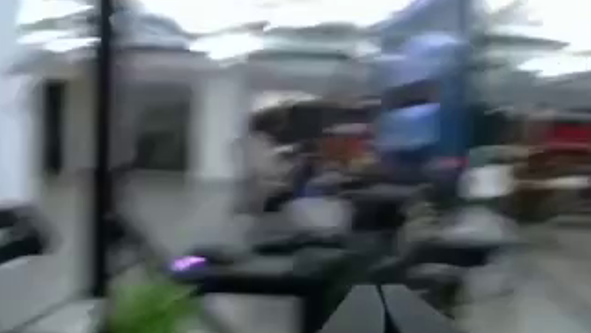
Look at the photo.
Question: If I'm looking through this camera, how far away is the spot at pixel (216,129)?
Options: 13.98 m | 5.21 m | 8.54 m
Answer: 5.21 m

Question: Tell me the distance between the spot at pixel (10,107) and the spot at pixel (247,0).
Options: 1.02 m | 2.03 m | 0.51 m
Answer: 2.03 m

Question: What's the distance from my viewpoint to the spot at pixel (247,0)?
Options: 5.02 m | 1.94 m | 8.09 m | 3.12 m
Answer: 5.02 m

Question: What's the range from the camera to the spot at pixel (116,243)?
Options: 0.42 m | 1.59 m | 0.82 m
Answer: 0.82 m

